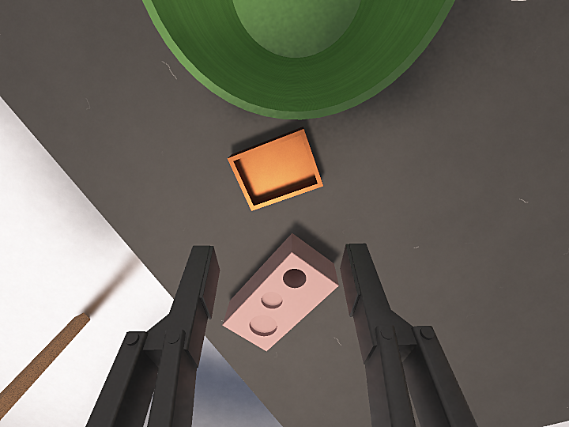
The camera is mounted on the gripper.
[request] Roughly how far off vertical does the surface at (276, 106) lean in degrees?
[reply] 22°.
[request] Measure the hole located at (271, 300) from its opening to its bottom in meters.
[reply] 0.004 m.
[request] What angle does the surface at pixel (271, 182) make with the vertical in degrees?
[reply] 90°.
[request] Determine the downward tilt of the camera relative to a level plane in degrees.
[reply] 66°.
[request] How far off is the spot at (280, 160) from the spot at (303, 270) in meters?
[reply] 0.104 m.
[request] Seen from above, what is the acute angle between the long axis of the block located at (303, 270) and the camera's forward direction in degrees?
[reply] 34°.
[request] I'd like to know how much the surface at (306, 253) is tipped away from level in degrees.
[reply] 90°.
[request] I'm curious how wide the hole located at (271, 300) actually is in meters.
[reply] 0.021 m.
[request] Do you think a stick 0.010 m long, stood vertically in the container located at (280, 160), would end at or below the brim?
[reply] Yes.
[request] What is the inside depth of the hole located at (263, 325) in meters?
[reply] 0.005 m.
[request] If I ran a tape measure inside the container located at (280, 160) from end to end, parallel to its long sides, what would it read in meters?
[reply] 0.062 m.
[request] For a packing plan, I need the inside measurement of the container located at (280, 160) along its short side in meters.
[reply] 0.045 m.
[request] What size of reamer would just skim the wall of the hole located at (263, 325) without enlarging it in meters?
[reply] 0.029 m.
